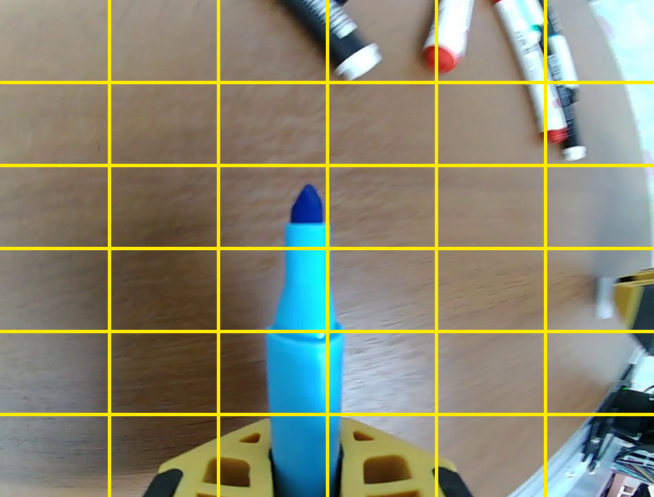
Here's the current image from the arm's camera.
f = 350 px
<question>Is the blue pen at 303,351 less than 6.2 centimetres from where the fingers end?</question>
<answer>Yes.</answer>
